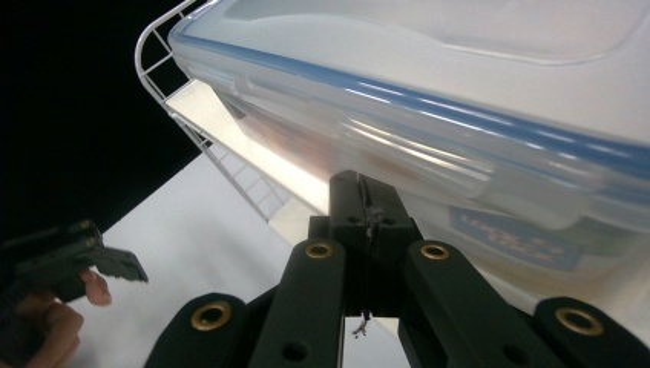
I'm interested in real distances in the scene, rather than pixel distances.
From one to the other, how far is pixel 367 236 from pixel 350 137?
0.031 m

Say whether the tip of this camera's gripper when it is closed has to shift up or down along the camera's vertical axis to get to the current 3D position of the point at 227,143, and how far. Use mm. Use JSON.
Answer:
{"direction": "up", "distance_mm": 31}

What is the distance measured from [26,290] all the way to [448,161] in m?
0.274

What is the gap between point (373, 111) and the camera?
0.280ft

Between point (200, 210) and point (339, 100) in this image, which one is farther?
point (200, 210)

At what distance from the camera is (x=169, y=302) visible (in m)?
0.388

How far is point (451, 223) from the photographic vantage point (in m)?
0.095

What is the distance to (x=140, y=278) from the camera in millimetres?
232

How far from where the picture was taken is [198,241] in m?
0.436

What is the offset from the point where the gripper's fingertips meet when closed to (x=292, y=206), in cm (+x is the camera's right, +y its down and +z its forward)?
(-4.8, 2.1, 29.1)

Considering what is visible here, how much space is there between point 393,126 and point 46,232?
27.0cm

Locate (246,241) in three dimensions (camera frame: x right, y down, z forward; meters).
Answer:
(-0.096, 0.071, 0.410)

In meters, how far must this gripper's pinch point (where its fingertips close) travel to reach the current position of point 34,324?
0.271

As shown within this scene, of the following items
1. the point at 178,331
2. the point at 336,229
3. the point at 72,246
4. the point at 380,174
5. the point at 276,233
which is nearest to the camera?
the point at 178,331

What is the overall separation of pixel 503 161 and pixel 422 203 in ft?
0.099

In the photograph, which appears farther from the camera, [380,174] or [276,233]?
[276,233]

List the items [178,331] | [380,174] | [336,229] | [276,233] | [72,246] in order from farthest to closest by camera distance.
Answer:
[276,233]
[72,246]
[380,174]
[336,229]
[178,331]

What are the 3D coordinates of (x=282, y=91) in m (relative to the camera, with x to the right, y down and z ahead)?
(-0.014, -0.032, 0.116)

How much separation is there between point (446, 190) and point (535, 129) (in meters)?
0.026

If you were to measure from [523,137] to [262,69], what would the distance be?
89mm

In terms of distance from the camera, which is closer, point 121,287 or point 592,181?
point 592,181

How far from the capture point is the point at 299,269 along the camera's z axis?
0.214 ft

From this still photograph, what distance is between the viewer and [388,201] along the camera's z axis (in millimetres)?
90

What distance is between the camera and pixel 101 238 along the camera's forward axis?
24.5cm

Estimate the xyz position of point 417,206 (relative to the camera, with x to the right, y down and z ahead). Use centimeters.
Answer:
(2.8, 0.7, 9.8)

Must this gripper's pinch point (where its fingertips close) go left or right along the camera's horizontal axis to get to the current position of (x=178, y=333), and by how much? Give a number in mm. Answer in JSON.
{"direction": "left", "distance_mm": 32}

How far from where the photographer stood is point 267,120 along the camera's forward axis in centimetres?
15.5
